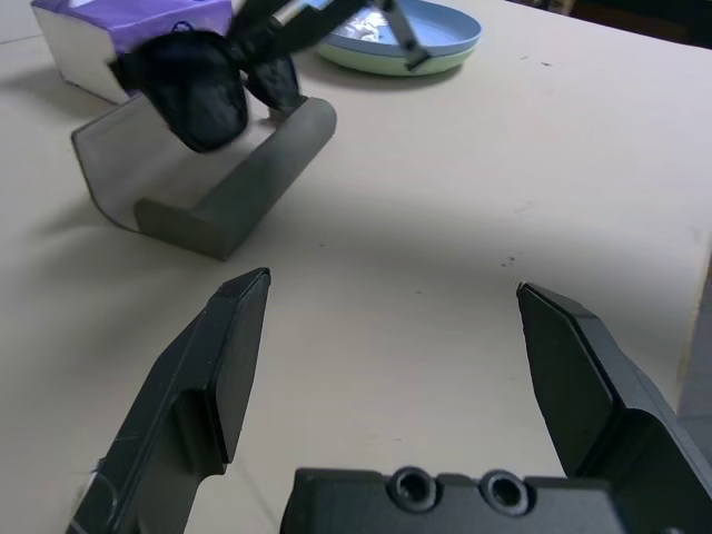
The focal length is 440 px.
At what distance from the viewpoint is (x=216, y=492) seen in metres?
0.163

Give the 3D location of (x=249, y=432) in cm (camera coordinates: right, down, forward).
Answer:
(-4.4, 6.7, 18.0)

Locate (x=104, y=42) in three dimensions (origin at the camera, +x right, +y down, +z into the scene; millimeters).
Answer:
(-180, -163, 310)

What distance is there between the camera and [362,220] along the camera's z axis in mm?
280

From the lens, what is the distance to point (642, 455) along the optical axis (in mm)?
77

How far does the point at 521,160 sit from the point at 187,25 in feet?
0.945

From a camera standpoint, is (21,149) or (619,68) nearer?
(21,149)

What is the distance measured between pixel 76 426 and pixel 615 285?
0.287 m

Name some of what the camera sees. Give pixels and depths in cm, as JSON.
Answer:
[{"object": "pale green plate", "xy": [384, 66], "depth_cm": 41.2}]

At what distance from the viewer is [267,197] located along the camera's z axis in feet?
0.892

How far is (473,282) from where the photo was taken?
0.825 feet

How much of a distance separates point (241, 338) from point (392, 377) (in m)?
0.119

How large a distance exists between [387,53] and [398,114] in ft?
0.208

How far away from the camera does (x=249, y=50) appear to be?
239 mm

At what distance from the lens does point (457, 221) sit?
28.8 centimetres

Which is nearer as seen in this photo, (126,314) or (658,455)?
(658,455)

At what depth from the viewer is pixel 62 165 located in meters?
0.294

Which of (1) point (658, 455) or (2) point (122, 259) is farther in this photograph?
(2) point (122, 259)
